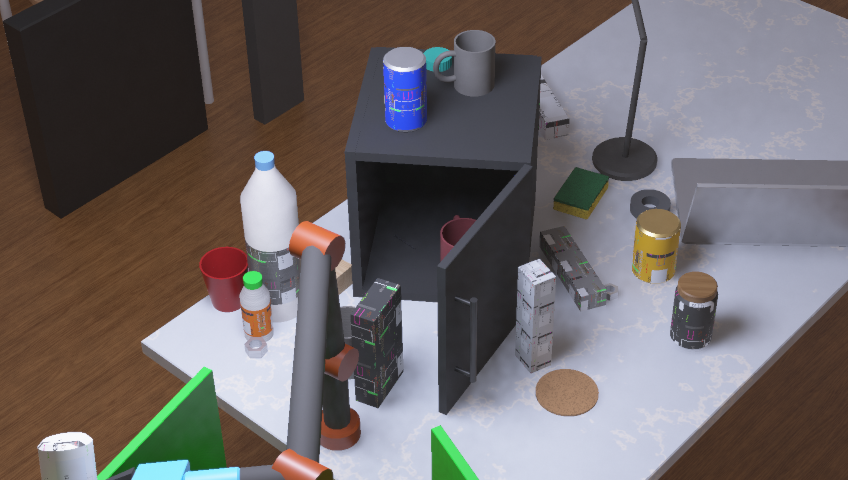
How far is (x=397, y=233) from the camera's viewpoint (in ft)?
8.807

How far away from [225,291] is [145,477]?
744 millimetres

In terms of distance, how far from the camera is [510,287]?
244.3 cm

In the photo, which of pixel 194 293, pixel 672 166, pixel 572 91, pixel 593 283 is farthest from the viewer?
pixel 194 293

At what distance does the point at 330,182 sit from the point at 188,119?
417 mm

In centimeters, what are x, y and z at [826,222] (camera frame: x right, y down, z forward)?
(67.5, -2.9, 258.2)

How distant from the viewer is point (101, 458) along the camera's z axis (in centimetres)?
318.2

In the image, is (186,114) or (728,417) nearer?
(728,417)

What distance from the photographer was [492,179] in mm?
2759

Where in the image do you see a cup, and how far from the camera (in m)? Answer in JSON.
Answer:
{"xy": [224, 276], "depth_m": 2.586}

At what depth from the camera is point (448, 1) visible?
449.8 cm

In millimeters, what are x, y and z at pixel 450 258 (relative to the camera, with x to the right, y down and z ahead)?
(38, 26, 2195)

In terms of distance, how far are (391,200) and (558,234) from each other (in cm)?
31.4

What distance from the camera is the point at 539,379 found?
2.430 m

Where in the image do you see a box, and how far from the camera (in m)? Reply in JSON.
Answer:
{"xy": [573, 268], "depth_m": 2.582}

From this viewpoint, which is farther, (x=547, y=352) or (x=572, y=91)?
(x=572, y=91)

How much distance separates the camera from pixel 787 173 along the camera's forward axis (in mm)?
2804

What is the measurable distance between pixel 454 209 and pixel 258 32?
4.306 feet

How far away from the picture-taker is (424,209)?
2733 millimetres
